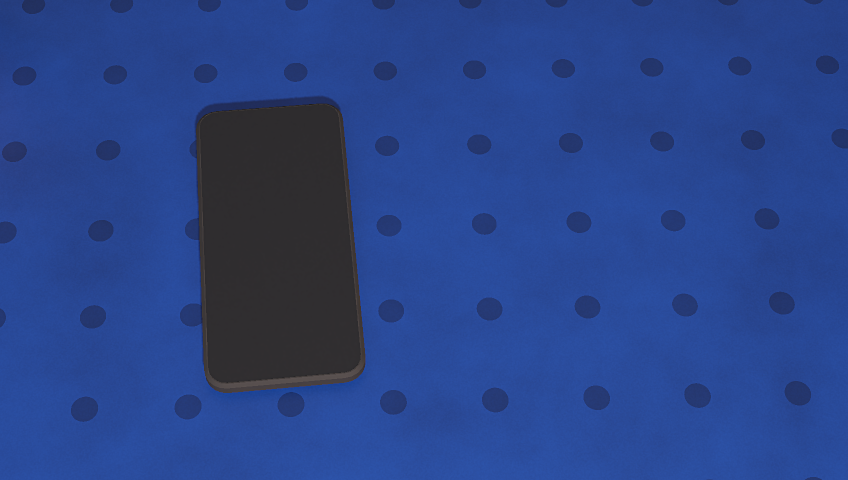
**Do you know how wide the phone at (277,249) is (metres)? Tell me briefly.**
0.07 meters or so.

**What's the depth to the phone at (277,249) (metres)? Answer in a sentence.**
I'd estimate 0.64 meters.

